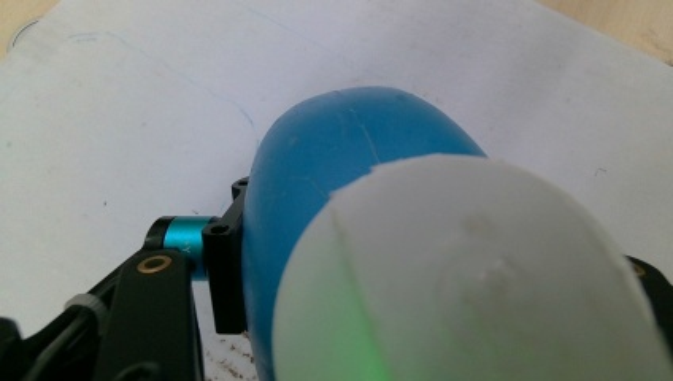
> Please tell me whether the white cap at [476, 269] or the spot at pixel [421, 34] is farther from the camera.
The spot at pixel [421, 34].
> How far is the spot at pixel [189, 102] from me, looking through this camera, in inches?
Approx. 9.5 in.
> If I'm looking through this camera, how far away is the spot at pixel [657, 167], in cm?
Approx. 23.0 cm.
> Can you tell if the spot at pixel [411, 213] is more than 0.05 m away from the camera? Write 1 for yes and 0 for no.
1
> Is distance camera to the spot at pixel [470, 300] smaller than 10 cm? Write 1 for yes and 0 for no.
1
